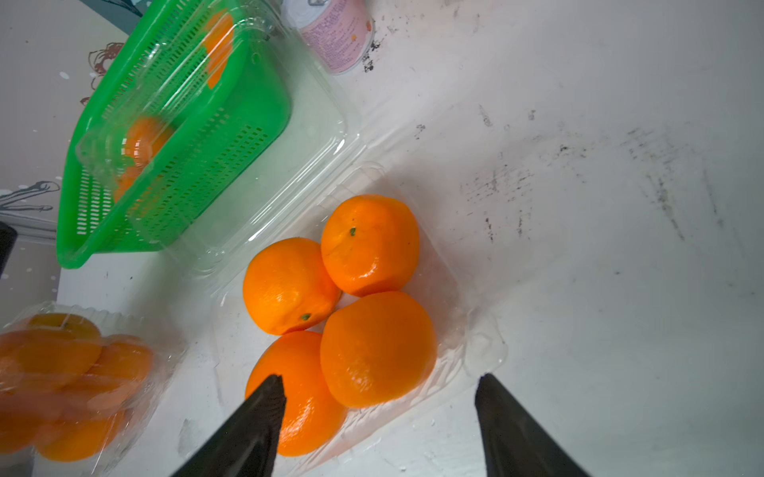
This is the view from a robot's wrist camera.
Looking at the image, how far left or right of the fingertips is the glossy bright-orange orange at (314,414)?
A. 4 cm right B. 4 cm left
B
Looking at the image, how far left or right of the fingertips is the container at (75,400)?
A. 32 cm right B. 32 cm left
B
Looking at the image, how far left or right of the fingertips is the green basket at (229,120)?
A. 16 cm left B. 16 cm right
A
Range to the glossy bright-orange orange at (314,414)?
A. 17 cm B. 36 cm
A
how far do the fingers have to go forward to get to the container at (75,400)
A. 11 cm B. 17 cm
A
camera image wise should i go up or down to be aiming at the container at (75,400)
A. up B. down
B
